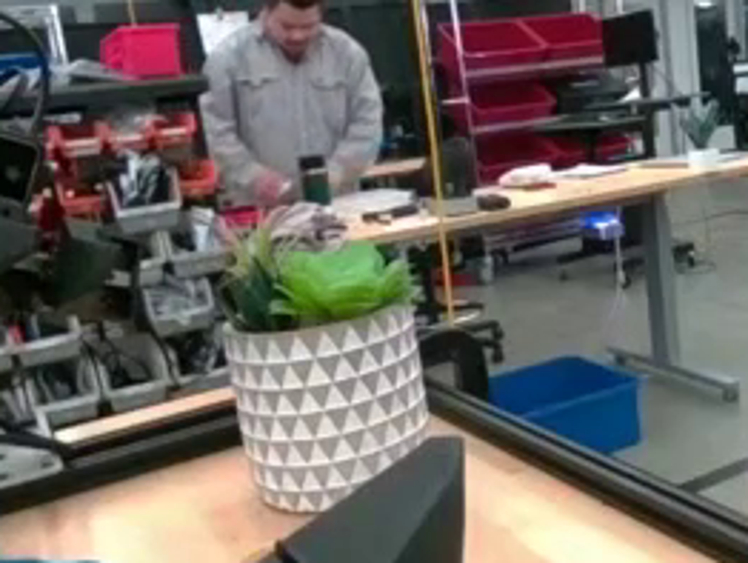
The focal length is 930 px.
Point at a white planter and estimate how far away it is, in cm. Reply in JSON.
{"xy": [329, 378], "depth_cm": 58.7}
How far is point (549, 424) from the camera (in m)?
2.589
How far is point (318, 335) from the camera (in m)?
0.582
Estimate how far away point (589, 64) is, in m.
4.800
